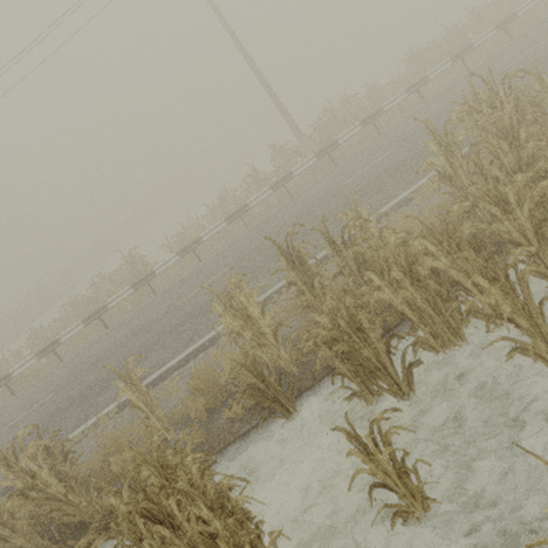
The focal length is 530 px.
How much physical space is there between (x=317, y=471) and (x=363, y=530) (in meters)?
1.31

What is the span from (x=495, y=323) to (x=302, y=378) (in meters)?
2.93

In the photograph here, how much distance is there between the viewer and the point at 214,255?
18.1 metres

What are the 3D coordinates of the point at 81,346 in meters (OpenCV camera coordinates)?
(-7.09, 2.56, 19.64)

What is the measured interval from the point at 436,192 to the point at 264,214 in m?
10.0

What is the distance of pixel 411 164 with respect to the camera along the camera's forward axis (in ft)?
42.1

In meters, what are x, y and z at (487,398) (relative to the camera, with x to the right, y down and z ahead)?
(2.32, 1.31, 6.19)

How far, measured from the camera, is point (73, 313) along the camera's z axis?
2219cm

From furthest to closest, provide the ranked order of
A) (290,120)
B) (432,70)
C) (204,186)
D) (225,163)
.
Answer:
(225,163)
(204,186)
(290,120)
(432,70)

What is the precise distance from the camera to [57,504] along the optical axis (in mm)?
7776

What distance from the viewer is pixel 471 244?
660cm

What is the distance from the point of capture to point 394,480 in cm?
515

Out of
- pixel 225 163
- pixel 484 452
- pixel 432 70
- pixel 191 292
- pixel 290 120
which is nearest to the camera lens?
pixel 484 452

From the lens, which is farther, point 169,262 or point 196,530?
point 169,262

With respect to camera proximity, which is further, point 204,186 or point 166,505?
point 204,186

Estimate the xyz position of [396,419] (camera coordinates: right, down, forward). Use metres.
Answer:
(1.48, 1.73, 6.91)

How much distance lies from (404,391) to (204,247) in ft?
48.2

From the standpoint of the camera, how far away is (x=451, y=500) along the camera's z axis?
5.46m

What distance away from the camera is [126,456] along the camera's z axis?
28.1 feet

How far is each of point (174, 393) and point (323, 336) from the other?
465 cm

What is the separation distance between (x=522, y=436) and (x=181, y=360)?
24.1ft

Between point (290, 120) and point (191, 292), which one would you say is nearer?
point (191, 292)
